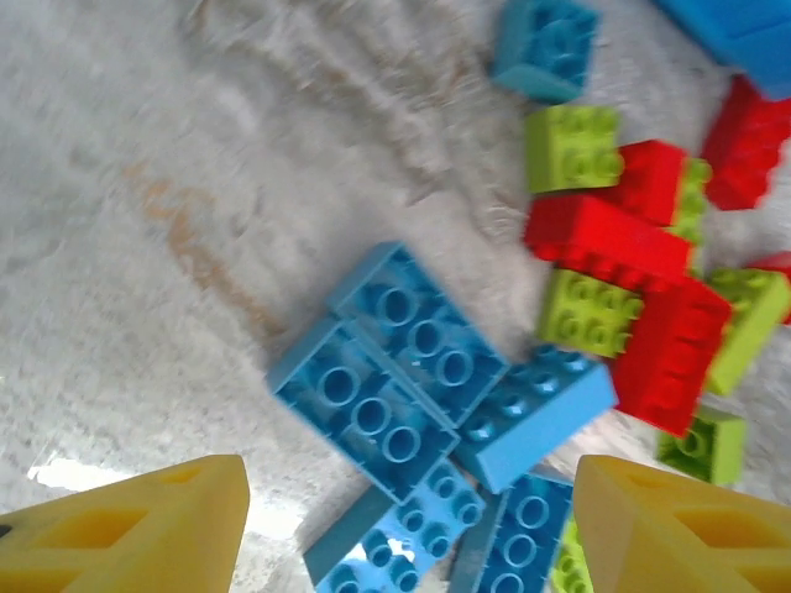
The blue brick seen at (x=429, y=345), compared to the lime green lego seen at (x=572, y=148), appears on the left side in the image.
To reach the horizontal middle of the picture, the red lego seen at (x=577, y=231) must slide left.
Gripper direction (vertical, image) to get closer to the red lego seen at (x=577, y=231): up.
